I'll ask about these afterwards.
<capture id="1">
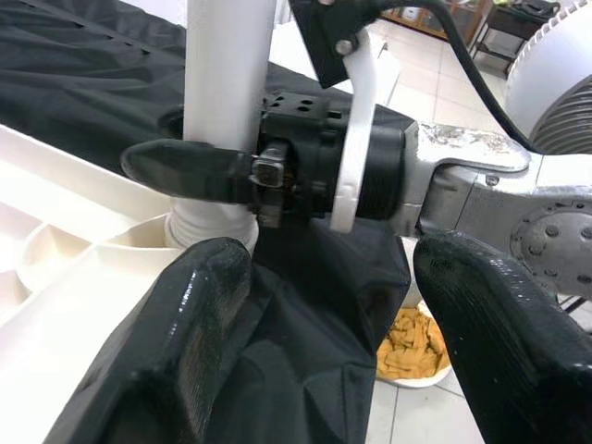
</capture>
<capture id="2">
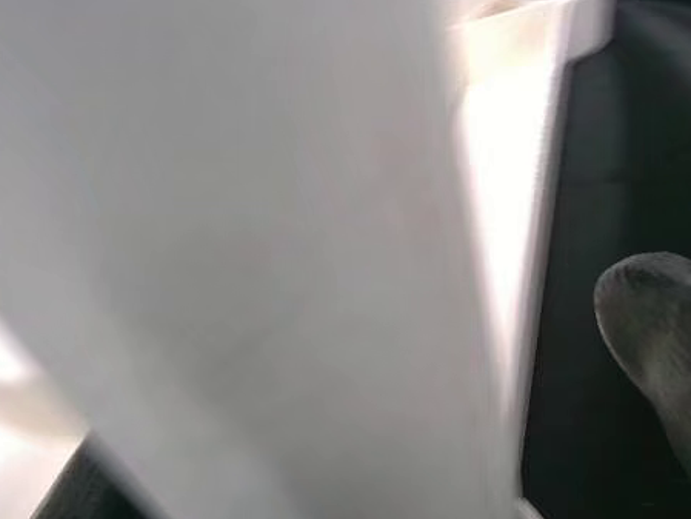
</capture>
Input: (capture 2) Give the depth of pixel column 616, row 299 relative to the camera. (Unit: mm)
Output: 92
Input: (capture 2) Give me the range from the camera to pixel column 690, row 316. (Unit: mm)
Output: 75
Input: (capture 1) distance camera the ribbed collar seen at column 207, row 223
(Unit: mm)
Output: 182
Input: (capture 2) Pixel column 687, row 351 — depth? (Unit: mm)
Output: 74
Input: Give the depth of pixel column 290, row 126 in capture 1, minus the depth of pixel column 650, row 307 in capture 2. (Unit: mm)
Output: 78
